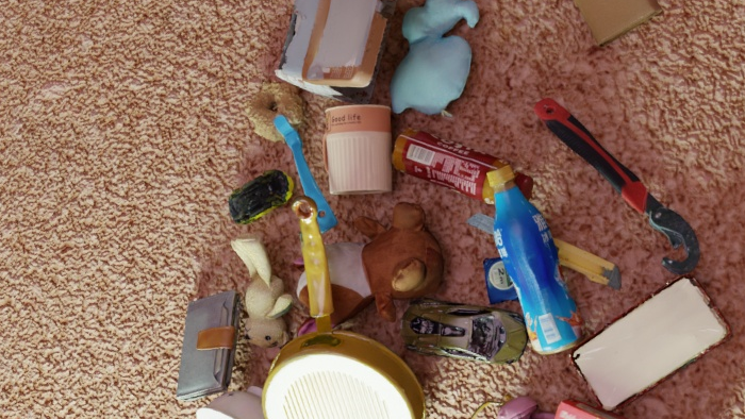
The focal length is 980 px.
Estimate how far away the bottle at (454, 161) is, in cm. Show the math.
Edges: (393, 145), (532, 195)
True size ~ 18.1 cm
Size in pixels = sqrt((532 - 393)**2 + (195 - 145)**2) = 148 px
Distance = focal length * true size / size in pixels = 980 * 18.1 / 148 = 119.9 cm
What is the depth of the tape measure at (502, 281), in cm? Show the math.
Edges: (495, 257), (504, 302)
True size ~ 5.5 cm
Size in pixels = sqrt((504 - 495)**2 + (302 - 257)**2) = 46 px
Distance = focal length * true size / size in pixels = 980 * 5.5 / 46 = 117.2 cm
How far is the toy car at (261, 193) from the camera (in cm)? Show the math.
Edges: (229, 213), (292, 178)
True size ~ 9.5 cm
Size in pixels = sqrt((292 - 229)**2 + (213 - 178)**2) = 72 px
Distance = focal length * true size / size in pixels = 980 * 9.5 / 72 = 129.3 cm
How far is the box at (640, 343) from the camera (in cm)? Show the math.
Edges: (587, 383), (710, 301)
True size ~ 16.4 cm
Size in pixels = sqrt((710 - 587)**2 + (383 - 301)**2) = 148 px
Distance = focal length * true size / size in pixels = 980 * 16.4 / 148 = 108.6 cm
